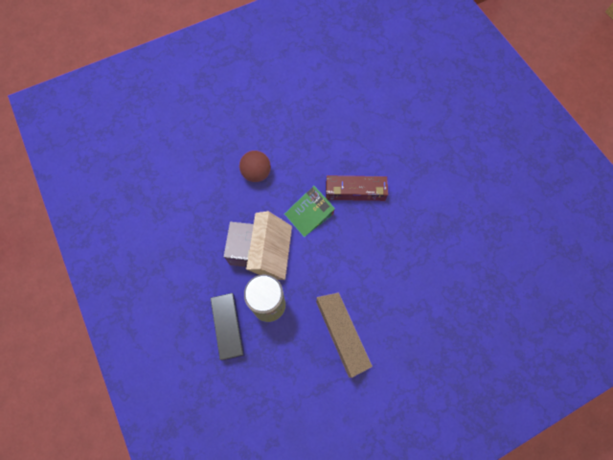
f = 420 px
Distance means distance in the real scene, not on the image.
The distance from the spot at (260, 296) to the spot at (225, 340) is 133 millimetres.
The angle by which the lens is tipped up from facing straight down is 19°.
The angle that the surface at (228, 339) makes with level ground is 0°.
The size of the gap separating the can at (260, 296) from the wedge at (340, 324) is 60 millimetres.
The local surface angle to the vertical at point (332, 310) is 42°.
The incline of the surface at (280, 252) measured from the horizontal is 59°.
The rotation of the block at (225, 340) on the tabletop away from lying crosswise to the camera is 77°.
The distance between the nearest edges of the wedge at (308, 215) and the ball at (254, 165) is 82 millimetres.
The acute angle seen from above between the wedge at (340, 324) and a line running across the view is 67°.
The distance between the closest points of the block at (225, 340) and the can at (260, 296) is 29 millimetres.
